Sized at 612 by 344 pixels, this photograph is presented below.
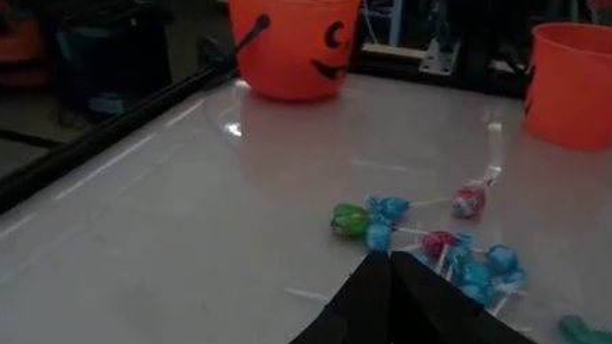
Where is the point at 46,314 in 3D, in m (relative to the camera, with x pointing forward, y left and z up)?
(0.306, 0.168, -0.093)

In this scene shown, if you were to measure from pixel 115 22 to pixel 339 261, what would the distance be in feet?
7.245

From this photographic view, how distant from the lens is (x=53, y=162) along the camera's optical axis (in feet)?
1.479

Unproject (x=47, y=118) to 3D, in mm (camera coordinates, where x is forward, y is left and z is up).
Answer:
(2490, 1327, 272)

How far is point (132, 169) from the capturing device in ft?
1.521

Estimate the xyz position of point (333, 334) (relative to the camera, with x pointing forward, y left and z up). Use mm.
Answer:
(64, -4, -24)

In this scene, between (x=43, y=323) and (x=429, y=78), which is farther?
(x=429, y=78)

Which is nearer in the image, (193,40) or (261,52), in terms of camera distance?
(261,52)

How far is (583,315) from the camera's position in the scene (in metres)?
0.291

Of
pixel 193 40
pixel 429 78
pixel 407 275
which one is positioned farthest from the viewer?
pixel 193 40

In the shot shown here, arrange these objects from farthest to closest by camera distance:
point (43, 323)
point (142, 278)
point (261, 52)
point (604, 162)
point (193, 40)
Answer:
1. point (193, 40)
2. point (261, 52)
3. point (604, 162)
4. point (142, 278)
5. point (43, 323)

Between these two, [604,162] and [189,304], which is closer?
[189,304]

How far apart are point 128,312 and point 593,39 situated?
1.997 ft

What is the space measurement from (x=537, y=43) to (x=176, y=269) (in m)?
0.463

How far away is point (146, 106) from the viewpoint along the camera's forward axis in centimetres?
56.8

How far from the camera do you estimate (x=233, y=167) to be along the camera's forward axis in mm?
468

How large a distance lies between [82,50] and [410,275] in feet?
8.151

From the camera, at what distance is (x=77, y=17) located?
7.386 feet

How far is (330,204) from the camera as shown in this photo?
411 millimetres

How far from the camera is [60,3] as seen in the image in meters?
2.491

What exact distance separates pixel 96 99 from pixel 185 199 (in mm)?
2208

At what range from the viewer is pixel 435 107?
1.989 feet

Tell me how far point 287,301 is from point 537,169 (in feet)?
1.040
